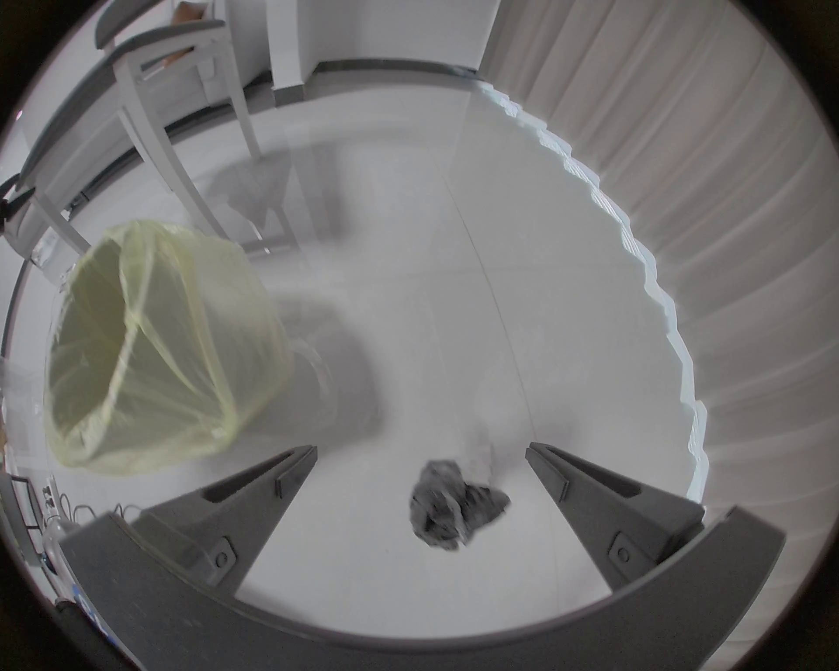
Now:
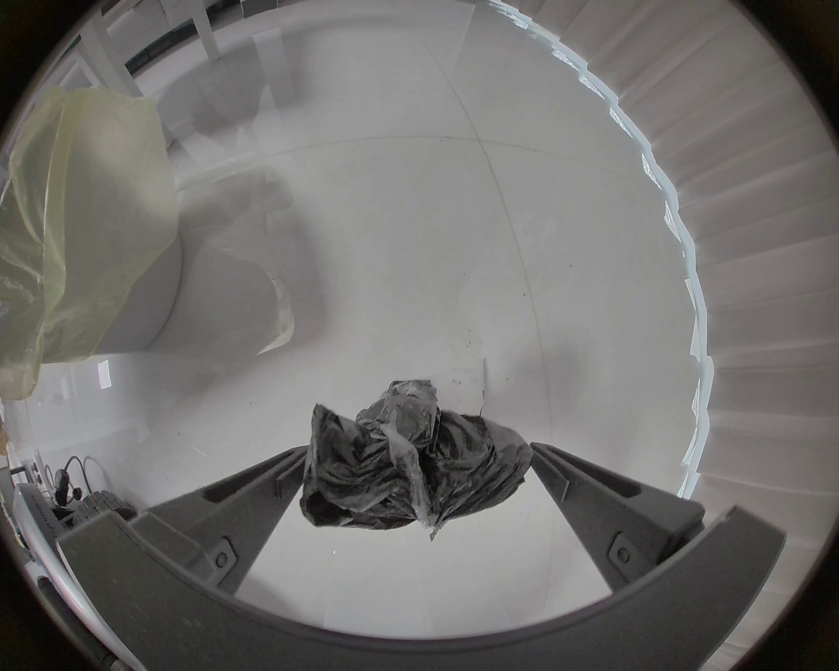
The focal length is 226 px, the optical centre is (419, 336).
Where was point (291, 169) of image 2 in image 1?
[346, 302]
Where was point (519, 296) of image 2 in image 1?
[515, 395]
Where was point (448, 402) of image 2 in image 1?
[468, 476]
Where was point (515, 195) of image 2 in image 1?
[510, 313]
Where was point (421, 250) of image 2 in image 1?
[444, 369]
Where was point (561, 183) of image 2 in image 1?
[547, 292]
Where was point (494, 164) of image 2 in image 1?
[494, 289]
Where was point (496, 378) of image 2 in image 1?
[500, 456]
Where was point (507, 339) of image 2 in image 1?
[507, 427]
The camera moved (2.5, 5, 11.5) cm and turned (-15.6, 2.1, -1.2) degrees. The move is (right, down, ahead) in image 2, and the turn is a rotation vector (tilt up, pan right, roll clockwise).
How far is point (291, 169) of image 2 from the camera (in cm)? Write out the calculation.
In image 1: (346, 302)
Lens distortion: too large to triangulate
Depth by eye: about 21.6 cm
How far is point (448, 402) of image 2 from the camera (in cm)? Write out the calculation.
In image 1: (468, 476)
Lens distortion: too large to triangulate
Depth by eye: about 23.6 cm
